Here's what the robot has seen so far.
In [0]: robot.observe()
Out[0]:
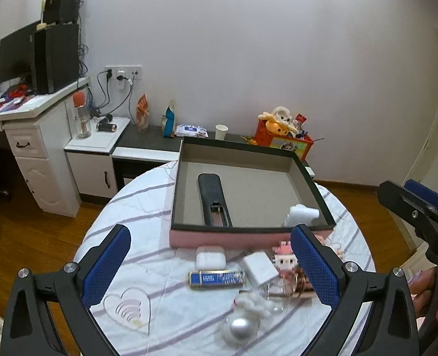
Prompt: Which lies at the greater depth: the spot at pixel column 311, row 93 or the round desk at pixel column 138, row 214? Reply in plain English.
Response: The spot at pixel column 311, row 93 is farther.

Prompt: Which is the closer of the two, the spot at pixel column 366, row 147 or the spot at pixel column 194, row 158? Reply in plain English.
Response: The spot at pixel column 194, row 158.

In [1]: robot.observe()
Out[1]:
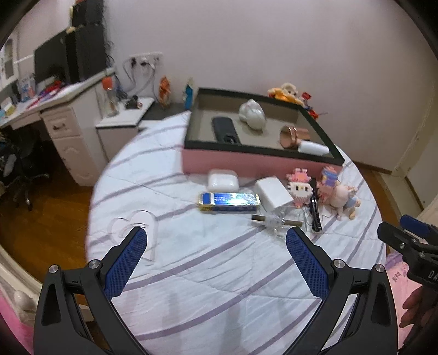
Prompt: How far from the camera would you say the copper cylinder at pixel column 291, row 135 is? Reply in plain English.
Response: It's 295 millimetres away.

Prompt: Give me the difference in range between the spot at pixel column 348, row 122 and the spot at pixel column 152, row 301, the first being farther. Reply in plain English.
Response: Depth difference is 1065 millimetres.

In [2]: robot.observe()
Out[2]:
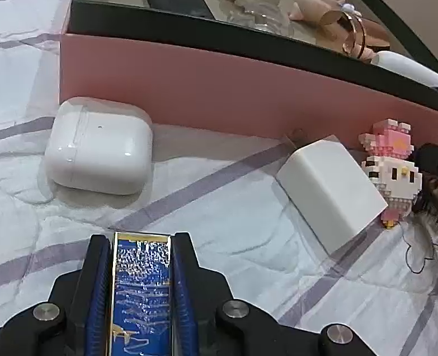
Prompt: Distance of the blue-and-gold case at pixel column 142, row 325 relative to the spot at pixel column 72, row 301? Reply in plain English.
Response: Straight line: 27 millimetres.

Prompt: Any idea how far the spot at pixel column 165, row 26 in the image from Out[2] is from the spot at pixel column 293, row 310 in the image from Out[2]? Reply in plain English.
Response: Around 125 millimetres, point to point.

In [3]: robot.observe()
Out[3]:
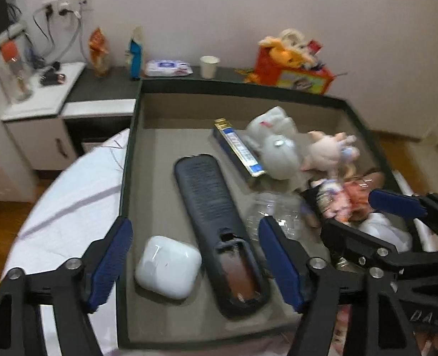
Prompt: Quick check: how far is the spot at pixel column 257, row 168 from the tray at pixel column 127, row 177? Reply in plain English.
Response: Close to 118 millimetres.

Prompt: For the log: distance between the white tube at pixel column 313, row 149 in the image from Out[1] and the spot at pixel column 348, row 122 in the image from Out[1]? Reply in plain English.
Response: Close to 1559 millimetres.

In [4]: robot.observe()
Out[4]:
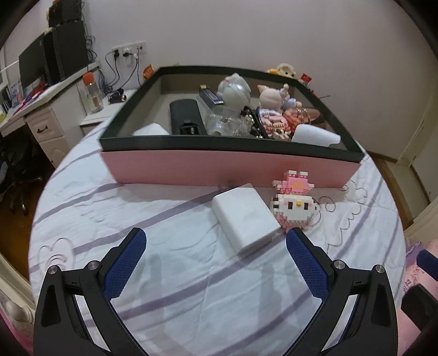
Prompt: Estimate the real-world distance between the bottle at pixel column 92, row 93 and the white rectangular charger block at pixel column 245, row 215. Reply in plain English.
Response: ~1067 millimetres

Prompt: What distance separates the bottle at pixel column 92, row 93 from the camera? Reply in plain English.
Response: About 689 millimetres from the camera.

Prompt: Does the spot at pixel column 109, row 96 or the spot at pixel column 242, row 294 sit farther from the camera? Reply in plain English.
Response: the spot at pixel column 109, row 96

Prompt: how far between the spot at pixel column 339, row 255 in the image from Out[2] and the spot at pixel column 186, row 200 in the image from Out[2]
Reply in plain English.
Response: Close to 81 millimetres.

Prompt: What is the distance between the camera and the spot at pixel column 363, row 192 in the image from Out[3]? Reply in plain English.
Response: Around 198 millimetres.

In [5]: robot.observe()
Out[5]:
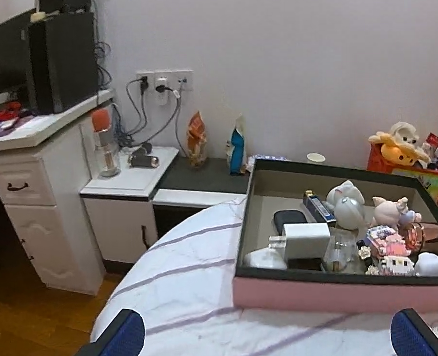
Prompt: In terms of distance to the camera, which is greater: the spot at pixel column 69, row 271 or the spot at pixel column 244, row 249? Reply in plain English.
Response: The farther one is the spot at pixel column 69, row 271.

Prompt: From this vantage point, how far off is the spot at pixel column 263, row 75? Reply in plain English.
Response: Somewhere near 1148 millimetres.

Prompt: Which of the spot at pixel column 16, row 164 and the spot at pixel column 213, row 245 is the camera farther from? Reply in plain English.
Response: The spot at pixel column 16, row 164, it's more distant.

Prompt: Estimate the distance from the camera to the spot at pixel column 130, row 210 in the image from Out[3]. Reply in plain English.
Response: 148 millimetres from the camera.

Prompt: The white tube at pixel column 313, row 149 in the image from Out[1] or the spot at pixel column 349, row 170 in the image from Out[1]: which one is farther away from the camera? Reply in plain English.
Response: The spot at pixel column 349, row 170 in the image from Out[1].

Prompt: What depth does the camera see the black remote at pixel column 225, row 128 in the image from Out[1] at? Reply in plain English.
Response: Somewhere near 324 millimetres.

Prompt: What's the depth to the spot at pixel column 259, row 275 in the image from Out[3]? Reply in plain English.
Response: 157 millimetres from the camera.

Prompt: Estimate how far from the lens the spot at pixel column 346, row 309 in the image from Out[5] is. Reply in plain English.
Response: About 266 millimetres.

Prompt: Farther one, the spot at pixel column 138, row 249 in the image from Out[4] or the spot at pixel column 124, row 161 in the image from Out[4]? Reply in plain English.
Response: The spot at pixel column 124, row 161 in the image from Out[4], by depth.

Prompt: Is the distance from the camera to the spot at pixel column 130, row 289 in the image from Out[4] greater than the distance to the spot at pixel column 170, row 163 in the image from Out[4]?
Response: no

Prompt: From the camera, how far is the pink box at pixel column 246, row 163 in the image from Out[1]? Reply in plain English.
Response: It's roughly 244 millimetres from the lens.

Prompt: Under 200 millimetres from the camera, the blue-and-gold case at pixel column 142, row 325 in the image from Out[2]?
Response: yes

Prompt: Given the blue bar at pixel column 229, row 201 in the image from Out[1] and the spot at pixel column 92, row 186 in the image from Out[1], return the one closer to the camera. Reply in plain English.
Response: Closer: the blue bar at pixel column 229, row 201 in the image from Out[1]

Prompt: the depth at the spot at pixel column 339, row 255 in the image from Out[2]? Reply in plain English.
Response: It's roughly 160 millimetres from the lens.

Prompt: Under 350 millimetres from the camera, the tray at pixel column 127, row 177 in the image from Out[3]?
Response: yes

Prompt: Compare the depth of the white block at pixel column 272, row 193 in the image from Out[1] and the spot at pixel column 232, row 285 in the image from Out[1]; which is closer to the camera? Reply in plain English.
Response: The spot at pixel column 232, row 285 in the image from Out[1] is closest.

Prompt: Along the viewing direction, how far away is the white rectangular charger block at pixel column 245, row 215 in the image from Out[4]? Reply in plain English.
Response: Its depth is about 131 millimetres.

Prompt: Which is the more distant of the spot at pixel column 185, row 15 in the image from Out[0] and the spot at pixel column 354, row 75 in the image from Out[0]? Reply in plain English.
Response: The spot at pixel column 354, row 75 in the image from Out[0].

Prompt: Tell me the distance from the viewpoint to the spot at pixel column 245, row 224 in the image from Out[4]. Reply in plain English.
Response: I'd estimate 126 millimetres.

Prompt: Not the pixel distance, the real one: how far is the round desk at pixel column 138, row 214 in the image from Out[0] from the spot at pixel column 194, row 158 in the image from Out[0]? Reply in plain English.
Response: Roughly 197 millimetres.

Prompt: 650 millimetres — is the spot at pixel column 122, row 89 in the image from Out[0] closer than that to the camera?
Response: no

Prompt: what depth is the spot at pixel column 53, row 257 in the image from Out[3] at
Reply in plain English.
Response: Looks like 139 millimetres.

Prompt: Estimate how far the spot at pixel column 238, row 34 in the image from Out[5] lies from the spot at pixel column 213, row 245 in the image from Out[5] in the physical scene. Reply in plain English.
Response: Straight line: 969 millimetres.

